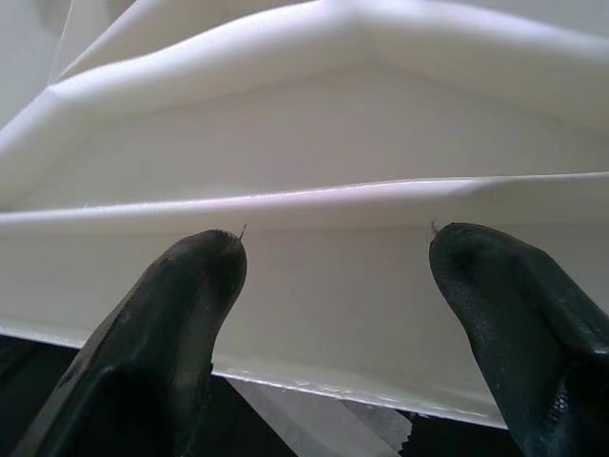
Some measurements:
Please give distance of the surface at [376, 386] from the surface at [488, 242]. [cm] ~5.4cm
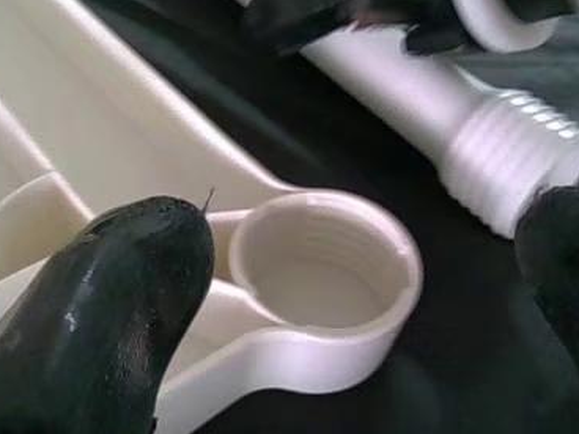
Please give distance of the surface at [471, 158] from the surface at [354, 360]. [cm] ~10.2cm
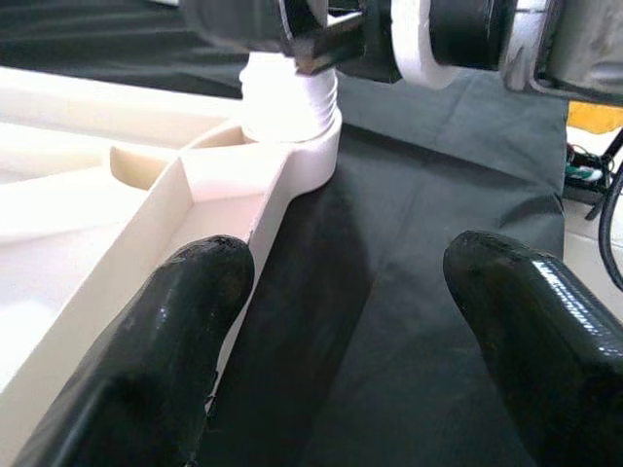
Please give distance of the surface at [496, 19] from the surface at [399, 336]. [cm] ~13.3cm
